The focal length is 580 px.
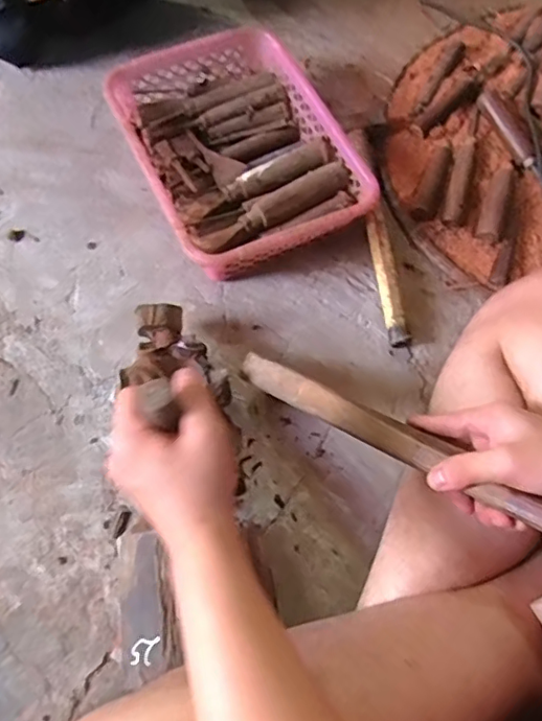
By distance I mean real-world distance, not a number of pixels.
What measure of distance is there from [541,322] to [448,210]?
276 mm

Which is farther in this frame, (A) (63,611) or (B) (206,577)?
(A) (63,611)

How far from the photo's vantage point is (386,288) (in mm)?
657

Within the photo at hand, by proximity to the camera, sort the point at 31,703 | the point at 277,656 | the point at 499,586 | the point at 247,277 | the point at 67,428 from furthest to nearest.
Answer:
the point at 247,277
the point at 67,428
the point at 31,703
the point at 499,586
the point at 277,656

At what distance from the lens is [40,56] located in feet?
2.658

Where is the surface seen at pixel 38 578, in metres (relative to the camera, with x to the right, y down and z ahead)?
(-0.227, 0.213, 0.567)

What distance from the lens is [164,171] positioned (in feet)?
2.284

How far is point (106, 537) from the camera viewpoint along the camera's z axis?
581mm

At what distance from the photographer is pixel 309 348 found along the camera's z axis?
2.136ft

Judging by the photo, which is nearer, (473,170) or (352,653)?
(352,653)

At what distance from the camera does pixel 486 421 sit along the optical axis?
0.430 meters

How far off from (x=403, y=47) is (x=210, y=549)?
734 mm

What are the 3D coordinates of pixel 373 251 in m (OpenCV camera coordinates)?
(0.119, -0.128, 0.678)

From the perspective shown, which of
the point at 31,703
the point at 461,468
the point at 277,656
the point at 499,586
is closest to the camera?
the point at 277,656

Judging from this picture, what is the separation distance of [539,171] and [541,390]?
382 millimetres

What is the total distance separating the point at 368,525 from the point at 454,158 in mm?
455

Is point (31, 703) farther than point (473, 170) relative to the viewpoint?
No

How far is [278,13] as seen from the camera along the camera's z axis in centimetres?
82.8

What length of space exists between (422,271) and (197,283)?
0.876 ft

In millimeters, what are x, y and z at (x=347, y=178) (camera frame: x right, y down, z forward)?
(88, -208, 662)

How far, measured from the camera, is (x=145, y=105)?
70.7 centimetres

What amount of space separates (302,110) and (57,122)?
31.4cm

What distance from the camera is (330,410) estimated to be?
1.642 ft
